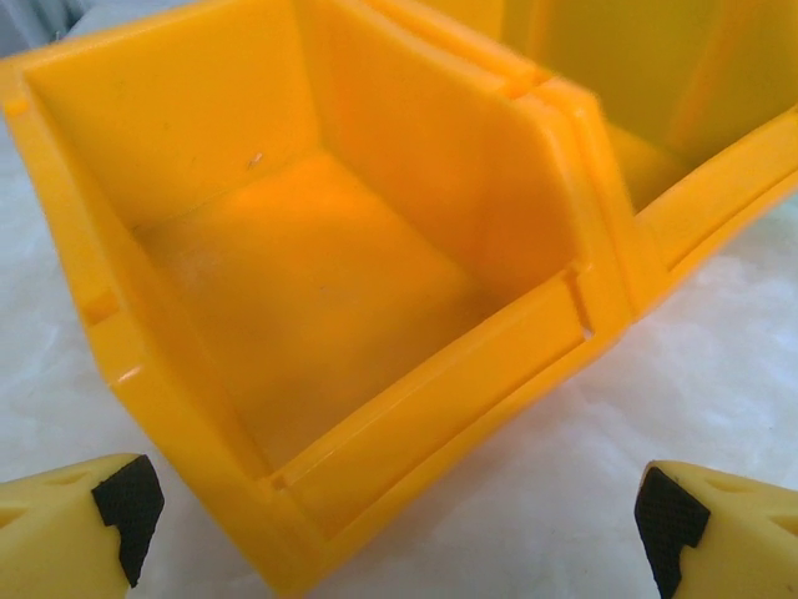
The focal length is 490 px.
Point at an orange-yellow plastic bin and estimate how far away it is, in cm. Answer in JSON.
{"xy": [322, 211], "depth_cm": 22.0}
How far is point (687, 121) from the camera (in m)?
0.218
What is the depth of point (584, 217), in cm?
13.0
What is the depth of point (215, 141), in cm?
21.2
